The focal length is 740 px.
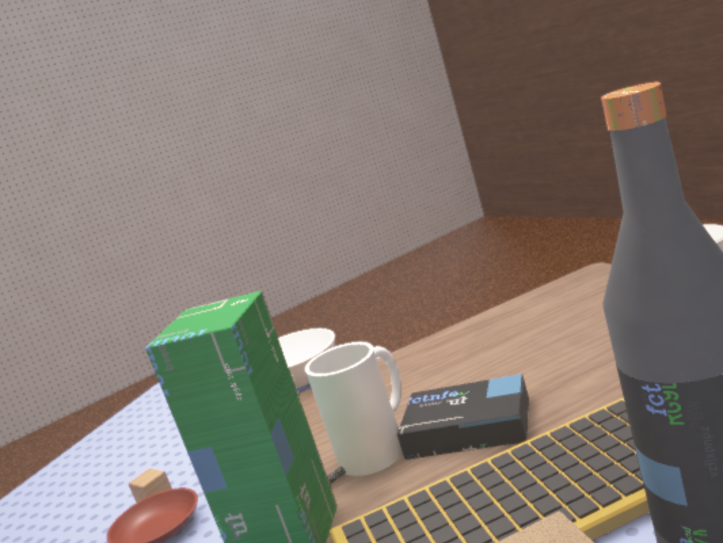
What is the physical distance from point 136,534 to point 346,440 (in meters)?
0.22

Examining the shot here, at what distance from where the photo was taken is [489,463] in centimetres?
61.2

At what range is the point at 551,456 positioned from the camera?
59.3 cm

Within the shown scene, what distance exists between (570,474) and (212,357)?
283mm

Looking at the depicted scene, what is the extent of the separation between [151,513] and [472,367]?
36.5 centimetres

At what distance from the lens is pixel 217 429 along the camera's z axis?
558mm

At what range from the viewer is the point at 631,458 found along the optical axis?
1.831 feet

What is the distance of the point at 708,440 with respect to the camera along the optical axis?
390mm

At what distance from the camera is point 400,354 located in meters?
0.94

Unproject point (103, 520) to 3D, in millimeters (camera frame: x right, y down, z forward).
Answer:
(-257, 249, 767)

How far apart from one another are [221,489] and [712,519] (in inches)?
13.61

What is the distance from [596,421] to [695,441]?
0.23m

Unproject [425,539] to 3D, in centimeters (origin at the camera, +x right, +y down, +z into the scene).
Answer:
(4.7, 19.6, 54.6)

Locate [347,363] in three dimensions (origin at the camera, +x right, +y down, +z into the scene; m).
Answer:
(-0.013, 0.089, 0.726)

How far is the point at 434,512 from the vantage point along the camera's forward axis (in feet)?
1.88

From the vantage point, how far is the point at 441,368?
0.86m

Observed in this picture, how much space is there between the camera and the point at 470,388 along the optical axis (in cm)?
72.4
